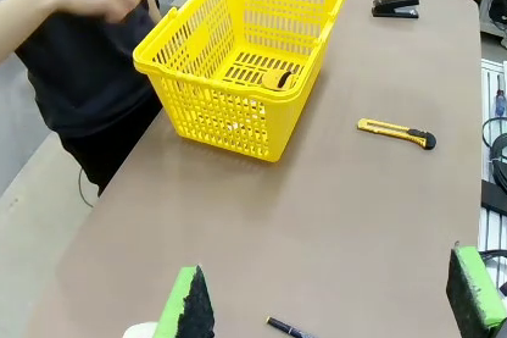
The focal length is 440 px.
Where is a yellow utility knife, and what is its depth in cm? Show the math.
Location: (418, 137)
Endpoints: (360, 121), (436, 143)
Apparent span = sqrt((436 - 360)^2 + (143 - 121)^2) = 79 px
Real span: about 14.3 cm
Depth = focal length * real span / apparent span = 440 * 14.3 / 79 = 79.6 cm
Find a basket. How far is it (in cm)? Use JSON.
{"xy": [256, 18], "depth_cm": 87.6}
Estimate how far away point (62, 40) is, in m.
0.714
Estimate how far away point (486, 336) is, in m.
0.093
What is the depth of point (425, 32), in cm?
101.7
